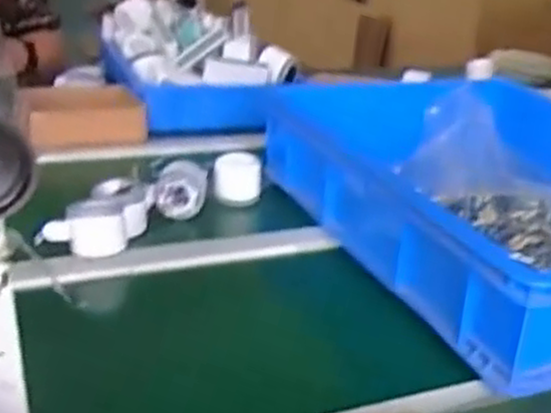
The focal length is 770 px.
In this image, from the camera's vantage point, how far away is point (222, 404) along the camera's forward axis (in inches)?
33.02

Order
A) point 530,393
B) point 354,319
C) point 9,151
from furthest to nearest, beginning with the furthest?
point 354,319
point 530,393
point 9,151

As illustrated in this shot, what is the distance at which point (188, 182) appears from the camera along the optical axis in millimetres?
971

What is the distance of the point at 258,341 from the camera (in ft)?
2.893

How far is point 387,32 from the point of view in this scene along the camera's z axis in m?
2.686

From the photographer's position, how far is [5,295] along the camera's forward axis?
0.436 m

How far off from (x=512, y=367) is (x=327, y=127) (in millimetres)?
411

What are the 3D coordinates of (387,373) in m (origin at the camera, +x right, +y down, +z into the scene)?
(0.147, 0.218, 0.983)

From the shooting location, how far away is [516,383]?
624 millimetres

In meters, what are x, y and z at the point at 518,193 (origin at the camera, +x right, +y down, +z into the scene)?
(0.294, -0.016, 0.918)

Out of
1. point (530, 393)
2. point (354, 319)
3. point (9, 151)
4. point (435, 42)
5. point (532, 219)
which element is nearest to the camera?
point (9, 151)

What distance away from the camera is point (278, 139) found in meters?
1.074

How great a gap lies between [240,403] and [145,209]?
0.248 metres

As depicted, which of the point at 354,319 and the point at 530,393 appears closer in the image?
the point at 530,393

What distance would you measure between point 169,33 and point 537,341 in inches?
36.16

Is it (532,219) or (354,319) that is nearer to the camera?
(532,219)

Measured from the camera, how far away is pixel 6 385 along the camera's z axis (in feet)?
1.494

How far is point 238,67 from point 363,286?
45.7 centimetres

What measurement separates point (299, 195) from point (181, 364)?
294 millimetres

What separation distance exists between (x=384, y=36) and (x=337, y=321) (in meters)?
1.907

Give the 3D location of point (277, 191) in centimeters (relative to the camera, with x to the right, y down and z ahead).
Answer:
(0.4, -1.8, 104.9)

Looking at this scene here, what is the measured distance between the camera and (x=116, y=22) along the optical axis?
1.385 m

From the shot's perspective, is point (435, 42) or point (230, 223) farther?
point (435, 42)
